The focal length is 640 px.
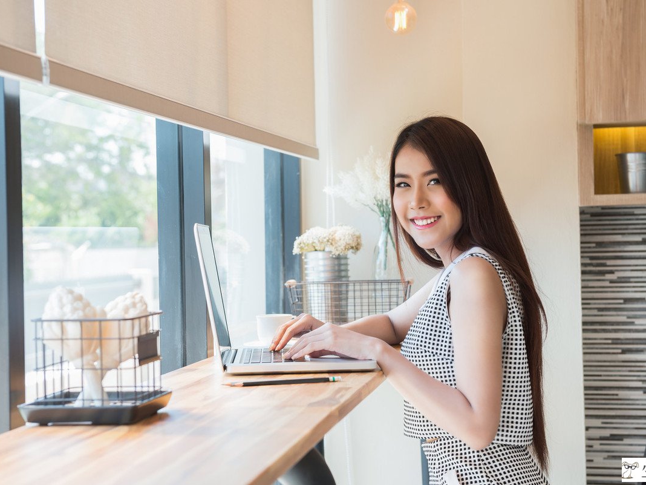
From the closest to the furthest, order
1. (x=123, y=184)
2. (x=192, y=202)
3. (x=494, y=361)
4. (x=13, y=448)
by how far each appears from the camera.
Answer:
(x=13, y=448) → (x=494, y=361) → (x=123, y=184) → (x=192, y=202)

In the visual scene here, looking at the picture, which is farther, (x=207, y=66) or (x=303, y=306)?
(x=303, y=306)

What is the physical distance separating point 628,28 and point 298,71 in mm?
1207

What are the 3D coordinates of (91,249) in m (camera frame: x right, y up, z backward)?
(-0.56, -0.02, -1.54)

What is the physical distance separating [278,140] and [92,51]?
102cm

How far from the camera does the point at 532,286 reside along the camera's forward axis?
1353 mm

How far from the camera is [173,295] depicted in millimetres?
1922

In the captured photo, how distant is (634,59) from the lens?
7.47 feet

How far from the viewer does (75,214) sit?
1490 millimetres

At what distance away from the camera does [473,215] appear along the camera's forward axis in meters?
1.45

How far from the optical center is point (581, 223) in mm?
2766

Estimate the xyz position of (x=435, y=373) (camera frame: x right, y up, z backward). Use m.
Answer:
(0.24, -0.28, -1.35)

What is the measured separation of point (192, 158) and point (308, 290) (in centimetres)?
61

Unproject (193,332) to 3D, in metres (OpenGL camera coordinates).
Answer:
(-0.41, -0.28, -2.01)

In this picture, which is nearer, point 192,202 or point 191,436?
point 191,436

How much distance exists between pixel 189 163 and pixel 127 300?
3.29ft

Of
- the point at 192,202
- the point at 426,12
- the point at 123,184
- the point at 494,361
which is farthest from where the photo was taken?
the point at 426,12

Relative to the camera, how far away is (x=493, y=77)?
2456 millimetres

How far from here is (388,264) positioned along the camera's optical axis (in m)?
2.59

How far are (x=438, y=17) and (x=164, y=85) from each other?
1456 mm

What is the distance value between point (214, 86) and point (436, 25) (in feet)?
3.85

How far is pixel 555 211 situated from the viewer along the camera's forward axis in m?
2.43

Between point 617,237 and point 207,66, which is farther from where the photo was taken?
point 617,237
